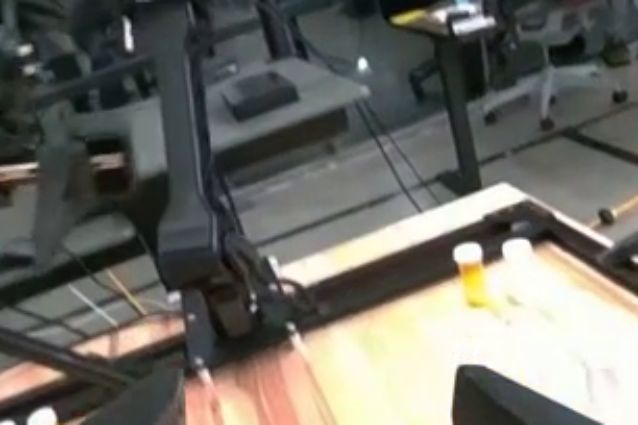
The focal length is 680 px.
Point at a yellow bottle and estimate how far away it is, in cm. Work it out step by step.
Location: (468, 255)
Edges: (466, 244), (475, 306)
Apparent span = sqrt((475 - 466)^2 + (306 - 244)^2) = 63 px
Real span ≈ 6.5 cm
Depth = focal length * real span / apparent span = 680 * 6.5 / 63 = 70.2 cm
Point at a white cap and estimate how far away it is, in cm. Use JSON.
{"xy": [40, 421], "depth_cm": 65.4}
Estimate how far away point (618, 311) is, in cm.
61.8
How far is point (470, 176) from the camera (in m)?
2.849
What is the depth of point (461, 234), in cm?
81.6
